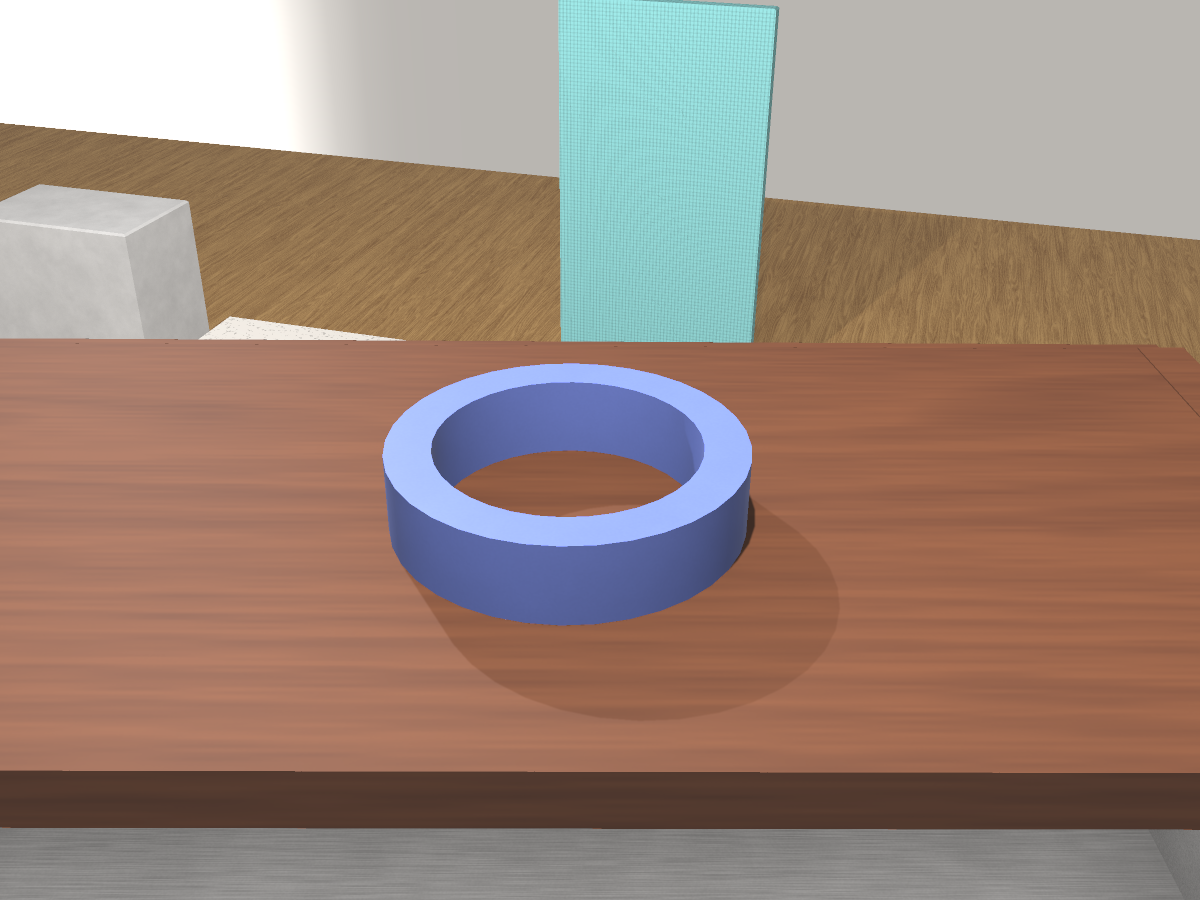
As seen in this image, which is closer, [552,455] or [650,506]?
[650,506]

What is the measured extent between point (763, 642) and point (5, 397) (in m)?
0.27

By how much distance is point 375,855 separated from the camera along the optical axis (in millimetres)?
396

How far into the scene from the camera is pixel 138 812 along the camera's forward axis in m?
0.27

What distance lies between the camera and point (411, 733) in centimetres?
27.8

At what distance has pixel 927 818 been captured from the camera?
27.6 cm

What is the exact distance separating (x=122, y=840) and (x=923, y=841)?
0.26 meters

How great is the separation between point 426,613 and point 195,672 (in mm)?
57

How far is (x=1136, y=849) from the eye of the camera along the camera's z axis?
1.315 feet

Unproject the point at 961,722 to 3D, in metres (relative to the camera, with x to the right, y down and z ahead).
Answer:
(0.083, 0.062, 0.283)

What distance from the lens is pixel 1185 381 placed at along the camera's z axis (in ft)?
1.43

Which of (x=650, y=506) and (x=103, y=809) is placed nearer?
(x=103, y=809)

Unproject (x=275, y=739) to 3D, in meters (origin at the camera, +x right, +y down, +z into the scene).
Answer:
(-0.072, 0.064, 0.276)

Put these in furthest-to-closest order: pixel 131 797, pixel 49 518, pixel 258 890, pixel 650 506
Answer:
pixel 258 890, pixel 49 518, pixel 650 506, pixel 131 797

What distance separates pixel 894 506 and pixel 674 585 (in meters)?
0.08

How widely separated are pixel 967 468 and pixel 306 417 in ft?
0.70

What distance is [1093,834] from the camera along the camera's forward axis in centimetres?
40.6

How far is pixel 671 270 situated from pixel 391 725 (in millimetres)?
2657

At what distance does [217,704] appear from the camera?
0.29 m

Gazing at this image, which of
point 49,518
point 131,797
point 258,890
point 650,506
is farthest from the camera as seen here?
point 258,890

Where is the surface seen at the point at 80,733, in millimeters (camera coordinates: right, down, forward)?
(-116, 63, 277)

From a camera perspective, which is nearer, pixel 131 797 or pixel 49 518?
pixel 131 797

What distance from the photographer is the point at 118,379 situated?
0.43 meters
